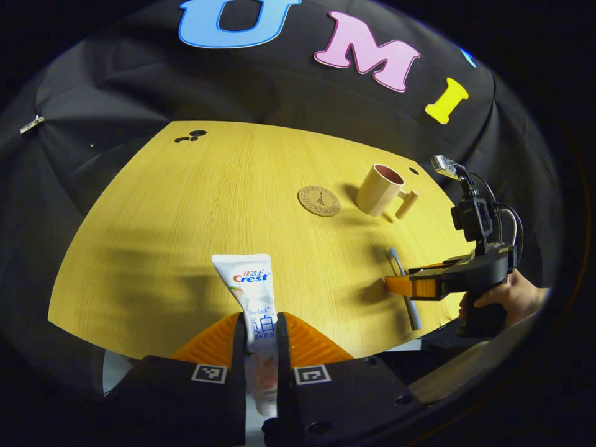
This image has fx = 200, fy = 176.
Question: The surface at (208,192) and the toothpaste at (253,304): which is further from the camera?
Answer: The surface at (208,192)

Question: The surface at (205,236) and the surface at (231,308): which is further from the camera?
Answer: The surface at (205,236)

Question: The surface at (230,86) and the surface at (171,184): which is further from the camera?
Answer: The surface at (230,86)

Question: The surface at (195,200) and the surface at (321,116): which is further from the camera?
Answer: The surface at (321,116)

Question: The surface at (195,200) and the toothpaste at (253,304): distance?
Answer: ~27.9 cm

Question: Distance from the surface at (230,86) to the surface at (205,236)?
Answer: ~56.4 cm

